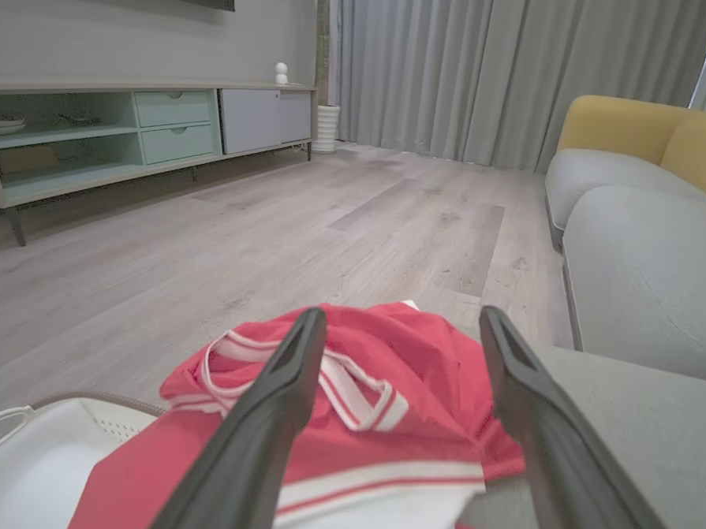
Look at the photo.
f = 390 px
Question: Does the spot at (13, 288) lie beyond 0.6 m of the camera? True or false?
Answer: true

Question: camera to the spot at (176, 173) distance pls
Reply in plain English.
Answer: The spot at (176, 173) is at a depth of 2.39 m.

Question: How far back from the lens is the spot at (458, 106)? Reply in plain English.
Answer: Seen from the camera, the spot at (458, 106) lies at a depth of 3.43 m.

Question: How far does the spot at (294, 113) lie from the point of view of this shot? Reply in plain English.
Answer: The spot at (294, 113) is at a depth of 2.69 m.

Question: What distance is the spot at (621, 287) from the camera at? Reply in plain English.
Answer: In camera coordinates, the spot at (621, 287) has a depth of 0.71 m.

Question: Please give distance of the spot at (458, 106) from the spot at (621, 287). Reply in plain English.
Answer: In the real scene, the spot at (458, 106) and the spot at (621, 287) are separated by 3.11 m, point to point.

